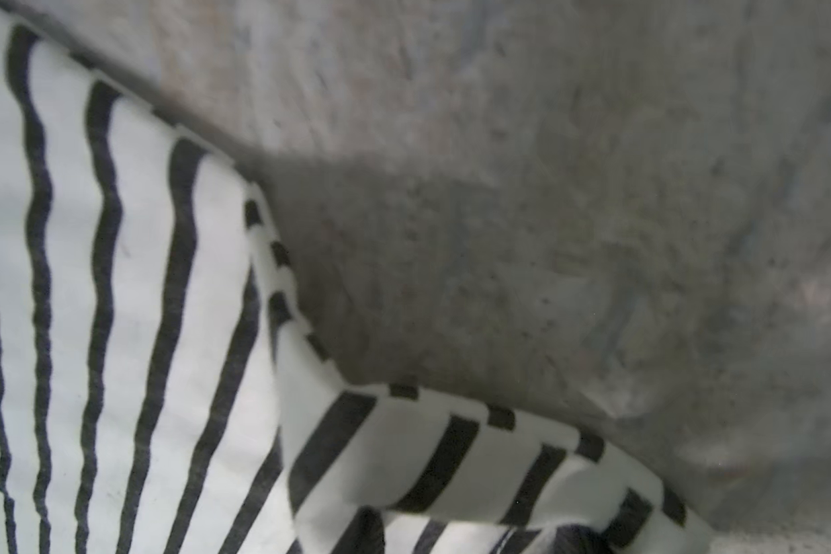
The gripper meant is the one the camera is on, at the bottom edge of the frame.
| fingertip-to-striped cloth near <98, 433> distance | 12.0 centimetres |
